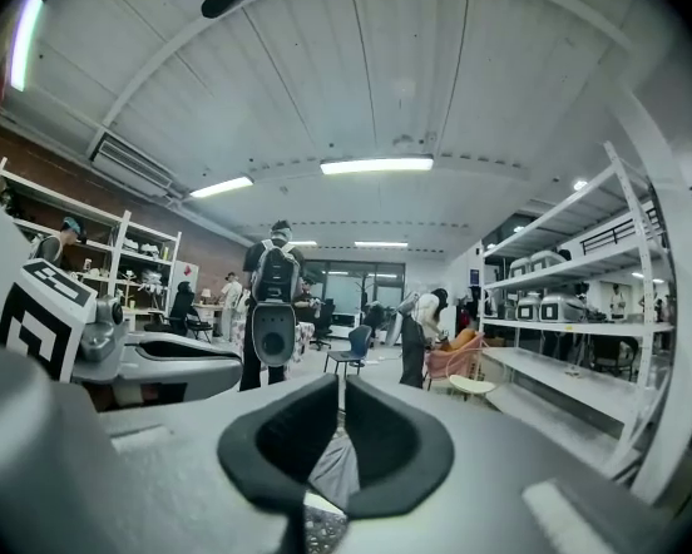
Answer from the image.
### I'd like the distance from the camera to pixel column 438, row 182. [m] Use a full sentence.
Measured from the camera, pixel column 438, row 182 is 2.47 m away.

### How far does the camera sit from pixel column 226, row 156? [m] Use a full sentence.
Pixel column 226, row 156 appears at a camera distance of 2.14 m.

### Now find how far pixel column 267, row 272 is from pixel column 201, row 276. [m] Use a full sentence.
The vector from pixel column 201, row 276 to pixel column 267, row 272 has a length of 3.95 m.

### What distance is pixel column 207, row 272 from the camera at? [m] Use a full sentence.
Pixel column 207, row 272 has a depth from the camera of 4.10 m.

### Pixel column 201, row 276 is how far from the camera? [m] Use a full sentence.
The picture puts pixel column 201, row 276 at a depth of 3.92 m.

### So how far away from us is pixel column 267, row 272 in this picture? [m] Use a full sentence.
The camera depth at pixel column 267, row 272 is 1.31 m.

